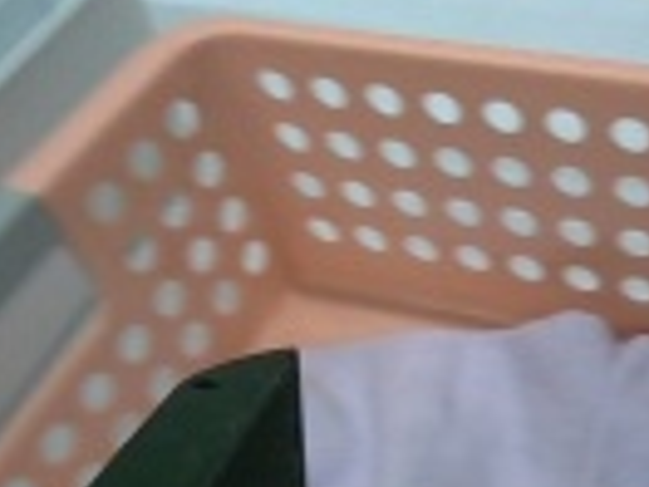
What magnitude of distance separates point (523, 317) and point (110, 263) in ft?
0.340

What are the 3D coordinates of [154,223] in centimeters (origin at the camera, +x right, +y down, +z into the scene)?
(-3.8, -0.4, 26.5)

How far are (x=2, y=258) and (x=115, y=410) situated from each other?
4.8 cm

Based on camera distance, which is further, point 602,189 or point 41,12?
point 41,12

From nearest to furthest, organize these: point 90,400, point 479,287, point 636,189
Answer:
1. point 636,189
2. point 90,400
3. point 479,287

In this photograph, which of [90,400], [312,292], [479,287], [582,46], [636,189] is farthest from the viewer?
[582,46]

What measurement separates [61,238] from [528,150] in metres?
0.103

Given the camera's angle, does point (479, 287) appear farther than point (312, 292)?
No

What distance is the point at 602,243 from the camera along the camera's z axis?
0.812ft

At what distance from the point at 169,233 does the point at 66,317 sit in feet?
0.111

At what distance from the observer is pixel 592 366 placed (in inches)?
9.41

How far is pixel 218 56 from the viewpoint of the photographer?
270 mm

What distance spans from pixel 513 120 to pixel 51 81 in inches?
5.07

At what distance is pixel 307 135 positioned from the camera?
0.275 m

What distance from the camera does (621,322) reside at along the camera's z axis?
0.857ft

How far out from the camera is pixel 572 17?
38.1 centimetres

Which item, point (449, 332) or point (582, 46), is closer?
point (449, 332)

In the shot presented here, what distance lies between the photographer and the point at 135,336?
26.6 centimetres

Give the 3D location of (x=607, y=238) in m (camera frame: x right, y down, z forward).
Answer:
(0.066, -0.001, 0.246)

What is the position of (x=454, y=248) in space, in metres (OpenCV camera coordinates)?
(0.034, 0.001, 0.275)

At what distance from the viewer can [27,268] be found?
9.39 inches

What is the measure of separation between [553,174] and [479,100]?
2.4cm

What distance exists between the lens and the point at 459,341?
0.270 meters
